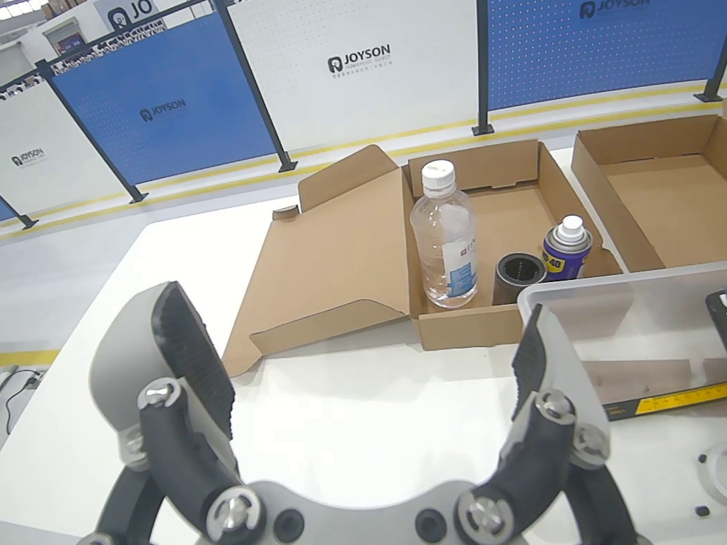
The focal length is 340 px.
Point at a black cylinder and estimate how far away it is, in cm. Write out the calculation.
Location: (514, 277)
Edge pixels: (495, 279), (542, 279)
Apparent size = 542 - 495 = 47 px
Real size ~ 4.7 cm
Distance = focal length * real size / apparent size = 340 * 4.7 / 47 = 34.0 cm
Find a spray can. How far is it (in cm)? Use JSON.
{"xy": [567, 249], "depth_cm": 33.1}
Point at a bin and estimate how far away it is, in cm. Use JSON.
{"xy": [622, 282], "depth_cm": 29.0}
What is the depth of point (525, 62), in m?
2.07
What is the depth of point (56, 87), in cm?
236.0
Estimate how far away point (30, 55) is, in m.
2.41
